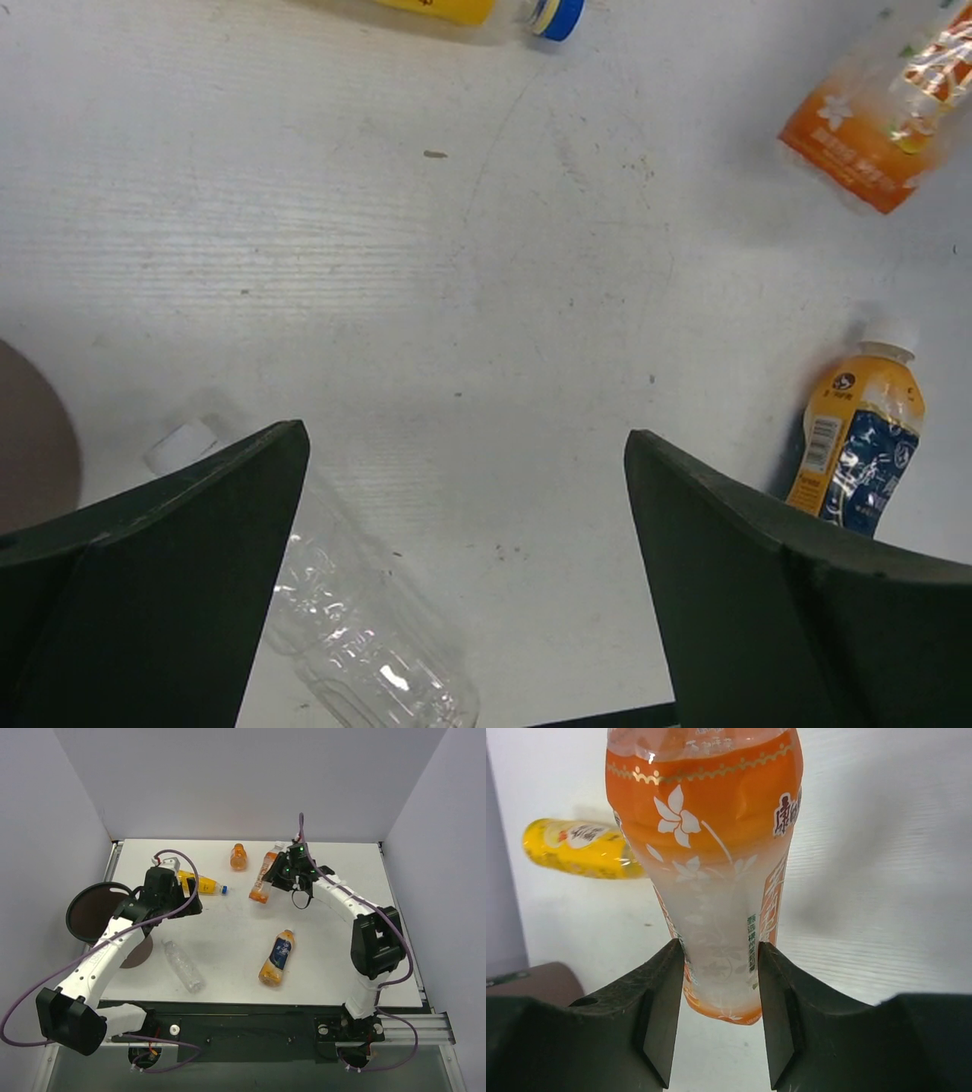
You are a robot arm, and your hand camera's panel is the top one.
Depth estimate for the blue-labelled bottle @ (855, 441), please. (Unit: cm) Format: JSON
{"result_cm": 35}
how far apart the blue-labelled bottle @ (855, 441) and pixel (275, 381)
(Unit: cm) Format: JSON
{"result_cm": 34}
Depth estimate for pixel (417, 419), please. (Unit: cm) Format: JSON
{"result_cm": 33}
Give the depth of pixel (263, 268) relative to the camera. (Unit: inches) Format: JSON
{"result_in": 12}
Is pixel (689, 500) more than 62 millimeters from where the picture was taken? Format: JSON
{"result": true}
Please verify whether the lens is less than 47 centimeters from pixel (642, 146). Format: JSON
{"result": true}
